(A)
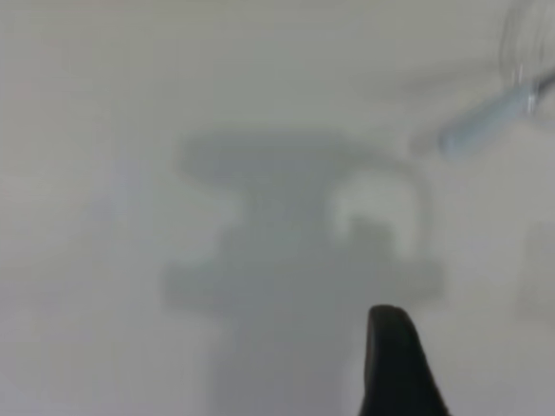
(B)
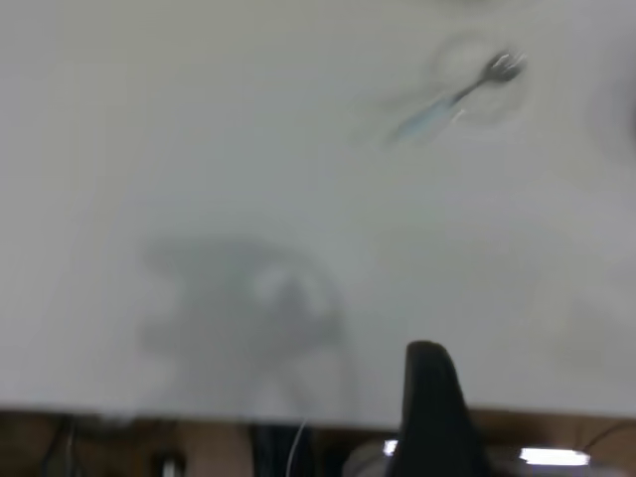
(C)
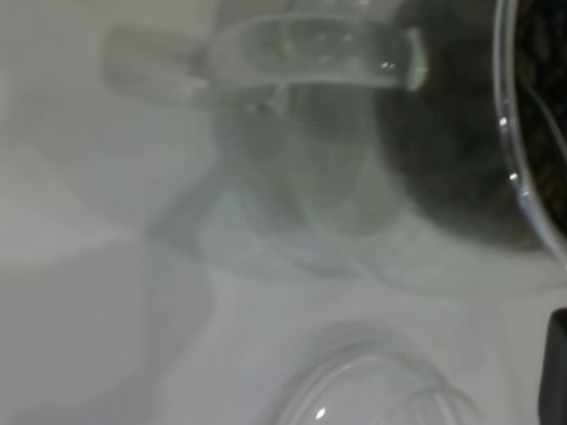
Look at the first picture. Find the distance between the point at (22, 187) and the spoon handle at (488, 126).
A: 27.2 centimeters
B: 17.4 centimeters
A
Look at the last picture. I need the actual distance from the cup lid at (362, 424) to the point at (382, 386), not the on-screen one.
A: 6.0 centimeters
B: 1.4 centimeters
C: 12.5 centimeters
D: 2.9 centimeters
B
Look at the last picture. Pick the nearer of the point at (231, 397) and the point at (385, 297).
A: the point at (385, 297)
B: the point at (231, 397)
B
